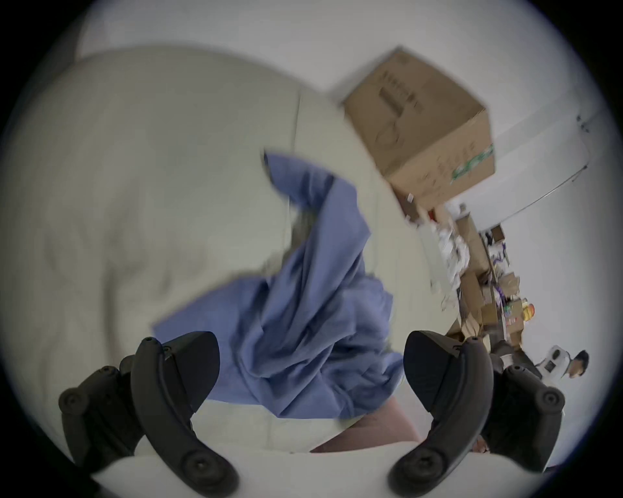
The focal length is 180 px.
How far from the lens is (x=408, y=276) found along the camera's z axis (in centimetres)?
47.1

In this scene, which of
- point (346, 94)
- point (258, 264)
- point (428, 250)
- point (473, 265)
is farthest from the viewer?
point (473, 265)

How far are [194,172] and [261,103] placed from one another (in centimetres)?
30.7

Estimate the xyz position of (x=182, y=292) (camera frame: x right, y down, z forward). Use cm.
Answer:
(-13.8, 4.6, 16.3)

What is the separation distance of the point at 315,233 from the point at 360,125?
2.419 feet

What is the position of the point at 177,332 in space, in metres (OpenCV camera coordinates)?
(-0.136, 0.084, 0.142)

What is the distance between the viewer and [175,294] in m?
0.16

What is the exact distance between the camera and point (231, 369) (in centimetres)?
15.7

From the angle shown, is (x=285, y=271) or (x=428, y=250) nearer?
(x=285, y=271)

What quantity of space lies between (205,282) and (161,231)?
0.08 m

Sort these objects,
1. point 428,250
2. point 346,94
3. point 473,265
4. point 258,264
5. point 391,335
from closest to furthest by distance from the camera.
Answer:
point 258,264 < point 391,335 < point 428,250 < point 346,94 < point 473,265

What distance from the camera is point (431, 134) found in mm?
460

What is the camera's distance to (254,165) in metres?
0.28

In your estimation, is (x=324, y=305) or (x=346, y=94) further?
(x=346, y=94)

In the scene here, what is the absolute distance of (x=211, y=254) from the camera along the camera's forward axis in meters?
0.20

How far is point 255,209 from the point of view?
25.3 centimetres

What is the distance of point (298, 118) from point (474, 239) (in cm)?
158.0

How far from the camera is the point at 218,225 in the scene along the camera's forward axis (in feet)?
0.70

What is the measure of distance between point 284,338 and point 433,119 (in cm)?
75.7

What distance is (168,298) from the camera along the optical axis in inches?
5.98

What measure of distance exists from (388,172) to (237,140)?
542mm

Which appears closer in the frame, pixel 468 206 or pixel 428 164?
pixel 428 164

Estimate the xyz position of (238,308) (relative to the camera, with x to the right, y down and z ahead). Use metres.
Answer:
(-0.080, 0.064, 0.187)
